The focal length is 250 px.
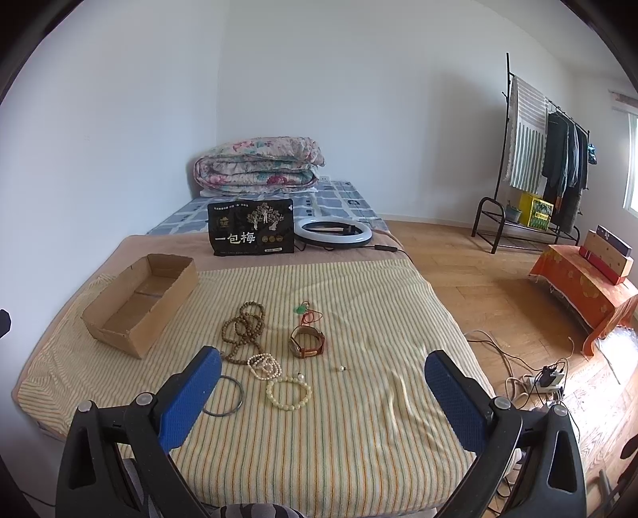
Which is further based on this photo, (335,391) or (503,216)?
(503,216)

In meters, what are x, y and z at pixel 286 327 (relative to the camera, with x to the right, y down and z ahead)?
(-0.061, 0.090, 0.424)

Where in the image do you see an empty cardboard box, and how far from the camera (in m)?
(140, 303), 0.439 m

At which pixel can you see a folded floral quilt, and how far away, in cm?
(259, 165), 124.1 cm

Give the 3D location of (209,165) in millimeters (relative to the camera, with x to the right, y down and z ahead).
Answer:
(-624, -628, 1182)

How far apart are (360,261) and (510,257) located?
1667mm

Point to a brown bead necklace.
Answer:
(243, 329)

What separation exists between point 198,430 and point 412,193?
2.050 meters

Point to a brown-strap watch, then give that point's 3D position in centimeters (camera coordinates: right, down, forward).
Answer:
(307, 341), at (-2.2, 10.8, 40.4)

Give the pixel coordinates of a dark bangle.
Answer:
(223, 395)

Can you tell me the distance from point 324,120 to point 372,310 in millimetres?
1591

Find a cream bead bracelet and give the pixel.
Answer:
(289, 395)

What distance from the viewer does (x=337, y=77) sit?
133.3cm

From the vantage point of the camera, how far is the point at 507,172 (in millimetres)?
1348

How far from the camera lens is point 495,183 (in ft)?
5.772

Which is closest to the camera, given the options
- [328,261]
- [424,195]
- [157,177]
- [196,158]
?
[328,261]

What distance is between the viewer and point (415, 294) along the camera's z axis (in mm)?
521

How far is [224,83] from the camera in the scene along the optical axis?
128.3 centimetres

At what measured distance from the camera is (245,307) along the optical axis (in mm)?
464

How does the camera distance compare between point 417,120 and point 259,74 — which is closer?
point 259,74

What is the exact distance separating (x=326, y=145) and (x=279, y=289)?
1.493 m

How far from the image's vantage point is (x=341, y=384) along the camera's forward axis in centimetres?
33.1

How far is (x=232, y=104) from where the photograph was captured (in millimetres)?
1387
